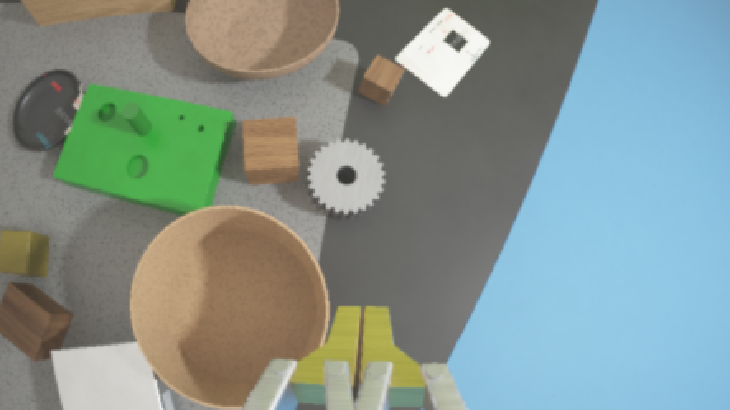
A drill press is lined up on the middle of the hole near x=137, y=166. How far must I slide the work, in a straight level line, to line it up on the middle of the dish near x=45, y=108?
0.116 meters
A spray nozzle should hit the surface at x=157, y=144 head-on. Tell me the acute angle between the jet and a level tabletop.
90°
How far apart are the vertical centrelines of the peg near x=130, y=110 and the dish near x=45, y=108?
0.106 meters
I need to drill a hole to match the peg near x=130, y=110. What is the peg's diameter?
0.012 meters
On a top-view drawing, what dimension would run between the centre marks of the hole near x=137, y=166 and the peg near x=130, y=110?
0.029 meters
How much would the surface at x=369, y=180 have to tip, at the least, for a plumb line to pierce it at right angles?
0°
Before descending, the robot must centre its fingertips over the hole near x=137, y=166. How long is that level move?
0.164 meters
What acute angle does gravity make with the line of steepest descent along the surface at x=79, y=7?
0°
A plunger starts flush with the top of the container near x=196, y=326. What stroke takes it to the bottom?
0.064 meters
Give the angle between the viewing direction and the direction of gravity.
16°
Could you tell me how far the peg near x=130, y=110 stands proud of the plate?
0.030 meters
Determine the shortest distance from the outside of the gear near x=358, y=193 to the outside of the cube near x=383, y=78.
0.047 meters
